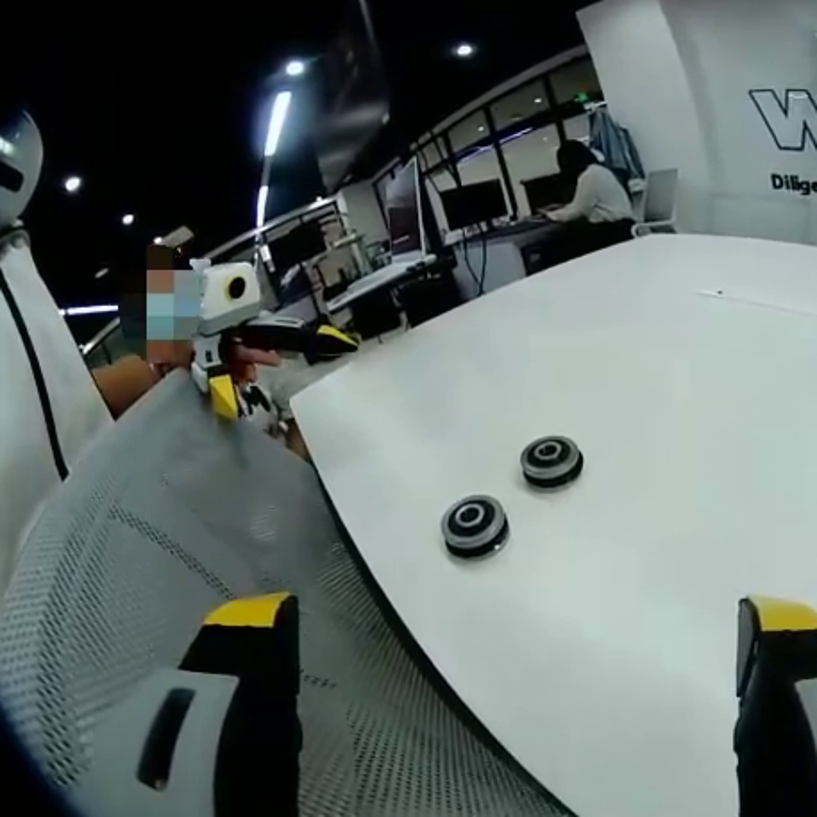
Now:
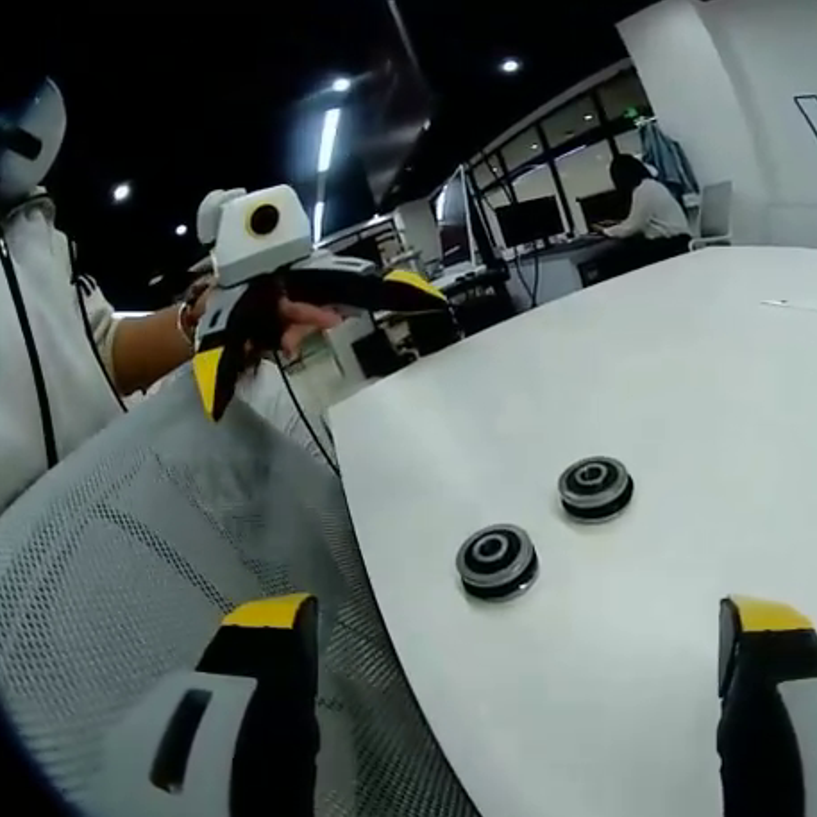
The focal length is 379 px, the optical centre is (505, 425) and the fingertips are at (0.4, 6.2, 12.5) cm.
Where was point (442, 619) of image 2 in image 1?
[432, 578]
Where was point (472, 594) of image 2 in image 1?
[455, 553]
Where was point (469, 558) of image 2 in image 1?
[452, 524]
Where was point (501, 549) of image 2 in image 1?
[478, 516]
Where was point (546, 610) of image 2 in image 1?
[520, 570]
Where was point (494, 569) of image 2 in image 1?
[473, 533]
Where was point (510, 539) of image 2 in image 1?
[486, 507]
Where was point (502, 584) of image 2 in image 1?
[480, 545]
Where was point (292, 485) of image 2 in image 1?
[271, 481]
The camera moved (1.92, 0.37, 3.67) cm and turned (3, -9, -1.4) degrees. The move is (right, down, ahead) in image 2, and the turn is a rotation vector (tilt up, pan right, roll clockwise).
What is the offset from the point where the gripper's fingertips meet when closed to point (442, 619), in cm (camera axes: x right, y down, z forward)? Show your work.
In image 1: (432, 578)
Lens distortion: large, but it mostly cancels out here
Corrected for the turn = (432, 578) rotated by (-3, 9, 1.4) degrees = (488, 597)
Parallax in x = 488 - 442 = 46 px
Pixels from centre = 488 - 505 = -17 px
Depth = (focal length * move right - pixels from centre * move ahead) / parallax = (379 * 1.92 - (-17) * 3.67) / 46 = (727.68 - (-62.39)) / 46 = 790.07 / 46 = 17.2 cm
Right of the camera: about -3.2 cm
Down from the camera: about 9.8 cm
Offset = (right, down, depth) - fingertips = (-3.2, 9.8, 17.2) - (0.4, 6.2, 12.5) = (-3.6, 3.6, 4.7) cm
Between the fingers? no
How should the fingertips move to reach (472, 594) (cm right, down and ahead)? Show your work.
In image 1: (455, 553)
Lens distortion: small
Corrected for the turn = (455, 553) rotated by (-3, 9, 1.4) degrees = (511, 574)
Parallax in x = 511 - 472 = 39 px
Pixels from centre = 511 - 505 = 6 px
Depth = (focal length * move right - pixels from centre * move ahead) / parallax = (379 * 1.92 - 6 * 3.67) / 39 = (727.68 - 22.02) / 39 = 705.66 / 39 = 18.1 cm
Right of the camera: about -1.7 cm
Down from the camera: about 8.7 cm
Offset = (right, down, depth) - fingertips = (-1.7, 8.7, 18.1) - (0.4, 6.2, 12.5) = (-2.1, 2.5, 5.6) cm
Between the fingers? no
